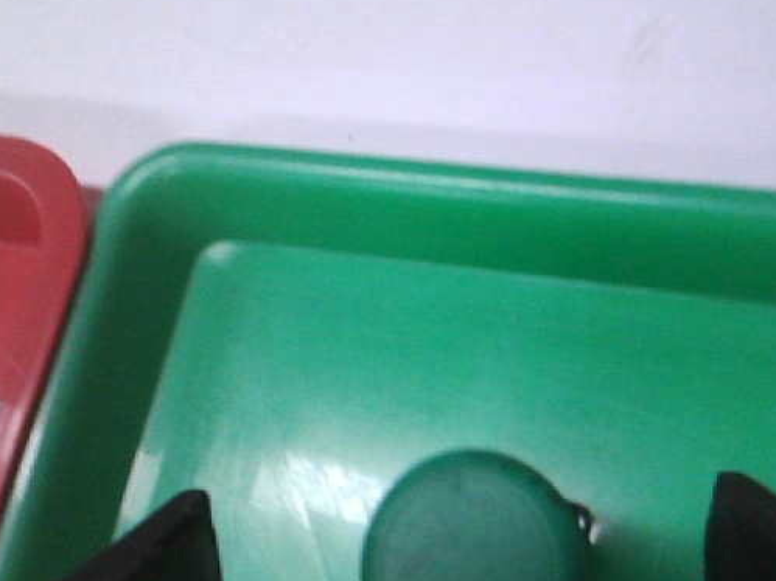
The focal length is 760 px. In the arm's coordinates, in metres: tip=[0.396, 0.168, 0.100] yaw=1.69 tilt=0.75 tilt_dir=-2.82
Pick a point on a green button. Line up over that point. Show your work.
Green button: at (476, 550)
Going straight down, the gripper lands at: (489, 549)
Error right in the image ≈ -0.002 m
Error up in the image ≈ 0.000 m
Image right, in the arm's axes = (cos(yaw), sin(yaw)) = (cos(1.69), sin(1.69)) = (-0.119, 0.993)
Image up, in the arm's axes = (-sin(yaw), cos(yaw)) = (-0.993, -0.119)
Move = error right × image right + error up × image up = -0.002 × (-0.119, 0.993) + 0.000 × (-0.993, -0.119) = (0.000, -0.002) m
New position = tip + move = (0.396, 0.168) + (0.000, -0.002) = (0.396, 0.166) m
Length of the move = √(0.000² + (-0.002)²) = 0.002 m
Lined up before the move (within 0.02 m)? 0.002 < 0.02, so yes
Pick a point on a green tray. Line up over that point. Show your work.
Green tray: at (638, 340)
Going straight down, the gripper lands at: (489, 549)
Error right in the image ≈ 0.032 m
Error up in the image ≈ 0.063 m
Image right, in the arm's axes = (cos(yaw), sin(yaw)) = (cos(1.69), sin(1.69)) = (-0.119, 0.993)
Image up, in the arm's axes = (-sin(yaw), cos(yaw)) = (-0.993, -0.119)
Move = error right × image right + error up × image up = 0.032 × (-0.119, 0.993) + 0.063 × (-0.993, -0.119) = (-0.066, 0.024) m
New position = tip + move = (0.396, 0.168) + (-0.066, 0.024) = (0.330, 0.192) m
Length of the move = √((-0.066)² + 0.024²) = 0.070 m
Lined up before the move (within 0.02 m)? 0.070 ≥ 0.02, so no
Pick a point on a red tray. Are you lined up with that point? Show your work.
Red tray: at (22, 201)
Going straight down, the gripper lands at: (489, 549)
Error right in the image ≈ -0.147 m
Error up in the image ≈ 0.113 m
Image right, in the arm's axes = (cos(yaw), sin(yaw)) = (cos(1.69), sin(1.69)) = (-0.119, 0.993)
Image up, in the arm's axes = (-sin(yaw), cos(yaw)) = (-0.993, -0.119)
Move = error right × image right + error up × image up = -0.147 × (-0.119, 0.993) + 0.113 × (-0.993, -0.119) = (-0.095, -0.159) m
New position = tip + move = (0.396, 0.168) + (-0.095, -0.159) = (0.301, 0.009) m
Length of the move = √((-0.095)² + (-0.159)²) = 0.185 m
Lined up (within 0.02 m)? 0.185 ≥ 0.02, so no
